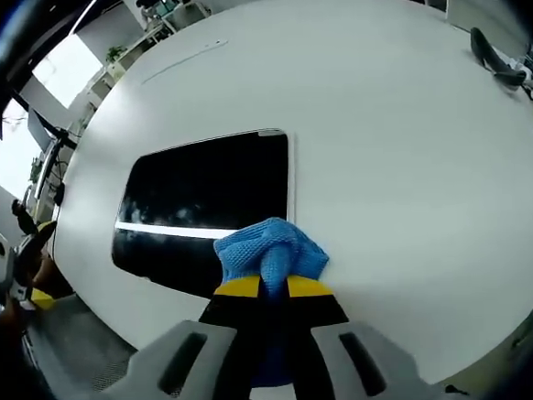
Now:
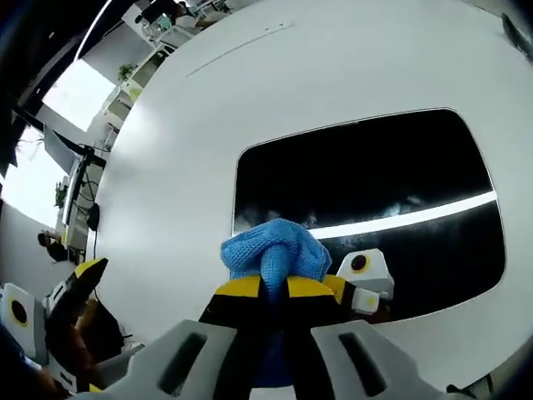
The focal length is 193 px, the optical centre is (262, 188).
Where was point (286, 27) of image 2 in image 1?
[222, 44]
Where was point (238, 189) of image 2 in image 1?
[129, 184]
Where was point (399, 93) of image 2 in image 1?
[249, 115]
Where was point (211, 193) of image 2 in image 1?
[120, 185]
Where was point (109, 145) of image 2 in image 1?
[85, 126]
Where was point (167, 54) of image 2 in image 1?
[155, 42]
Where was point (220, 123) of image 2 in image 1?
[139, 133]
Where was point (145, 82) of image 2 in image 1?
[128, 67]
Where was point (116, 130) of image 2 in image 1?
[96, 111]
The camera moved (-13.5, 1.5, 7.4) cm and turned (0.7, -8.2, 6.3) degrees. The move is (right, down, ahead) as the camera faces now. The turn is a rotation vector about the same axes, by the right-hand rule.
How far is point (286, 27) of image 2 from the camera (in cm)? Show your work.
Same point in image 1: (222, 44)
Lens distortion: too large to triangulate
Depth by eye ≈ 31.1 cm
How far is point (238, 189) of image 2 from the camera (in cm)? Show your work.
Same point in image 1: (129, 184)
Lens distortion: too large to triangulate
Depth by eye ≈ 18.5 cm
